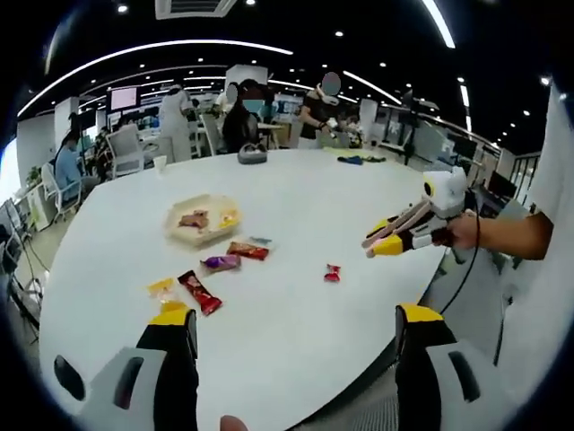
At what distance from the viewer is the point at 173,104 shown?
1.577 m

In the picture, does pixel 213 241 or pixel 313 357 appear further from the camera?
pixel 213 241

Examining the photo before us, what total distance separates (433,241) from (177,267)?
1.563 feet

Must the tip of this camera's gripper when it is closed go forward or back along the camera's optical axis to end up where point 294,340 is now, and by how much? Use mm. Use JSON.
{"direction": "forward", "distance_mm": 122}

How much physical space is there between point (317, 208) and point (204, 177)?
0.500 m

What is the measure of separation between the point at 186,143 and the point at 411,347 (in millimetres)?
2545

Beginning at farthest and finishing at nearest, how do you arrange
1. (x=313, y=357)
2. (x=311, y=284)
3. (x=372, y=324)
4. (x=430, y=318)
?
(x=311, y=284) → (x=372, y=324) → (x=313, y=357) → (x=430, y=318)

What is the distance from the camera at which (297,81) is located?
185.20 inches

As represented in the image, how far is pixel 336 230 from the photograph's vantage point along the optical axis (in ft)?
1.662

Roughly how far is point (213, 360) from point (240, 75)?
6.090 m

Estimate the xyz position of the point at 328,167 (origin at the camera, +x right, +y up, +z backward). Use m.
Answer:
(0.200, 0.294, -1.018)

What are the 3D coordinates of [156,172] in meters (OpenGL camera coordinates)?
(-0.693, 0.242, -0.766)

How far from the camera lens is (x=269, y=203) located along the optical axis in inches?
23.50

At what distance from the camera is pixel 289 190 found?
0.690 m

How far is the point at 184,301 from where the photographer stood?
27.1 centimetres

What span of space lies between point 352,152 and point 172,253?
1.608m

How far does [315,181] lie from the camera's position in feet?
2.629

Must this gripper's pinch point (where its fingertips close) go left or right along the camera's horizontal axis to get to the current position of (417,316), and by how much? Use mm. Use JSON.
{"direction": "right", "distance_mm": 74}

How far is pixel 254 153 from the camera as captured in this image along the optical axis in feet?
3.018

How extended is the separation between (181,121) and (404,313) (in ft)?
8.171

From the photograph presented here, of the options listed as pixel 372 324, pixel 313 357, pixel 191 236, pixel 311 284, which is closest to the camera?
pixel 313 357

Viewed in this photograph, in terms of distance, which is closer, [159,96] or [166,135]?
[166,135]

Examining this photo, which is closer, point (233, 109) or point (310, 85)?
point (233, 109)

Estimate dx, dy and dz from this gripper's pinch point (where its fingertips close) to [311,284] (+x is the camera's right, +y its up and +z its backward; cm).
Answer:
(3.8, -7.0, -22.2)

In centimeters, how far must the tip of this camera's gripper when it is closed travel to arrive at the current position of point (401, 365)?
8.6

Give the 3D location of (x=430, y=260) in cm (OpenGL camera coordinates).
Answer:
(38.5, -11.3, -42.4)

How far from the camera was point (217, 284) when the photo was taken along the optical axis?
318 millimetres
